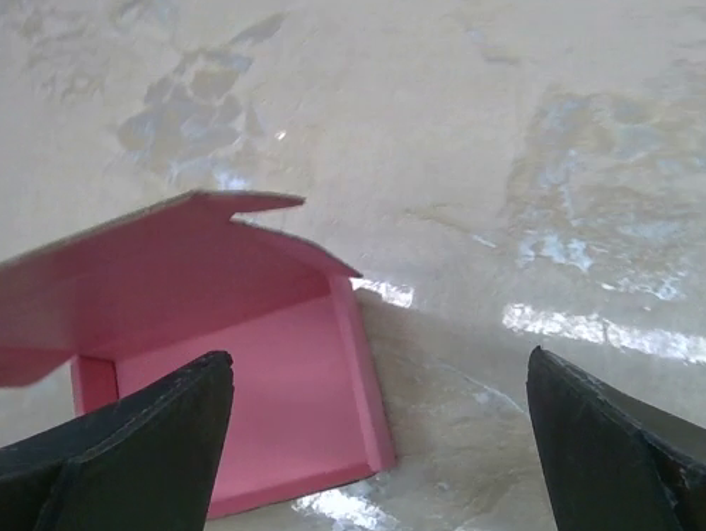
[request] How far into the scene is the surface at [685, 312], counting from the camera? Tell me briefly.
[reply] Depth: 20.0 centimeters.
[request] How far into the scene is the surface at [115, 138], counting from the camera? Tell me briefly.
[reply] Depth: 32.9 centimeters.
[request] How far into the scene is the surface at [161, 343], counting from the camera? Tell me briefly.
[reply] Depth: 26.6 centimeters.
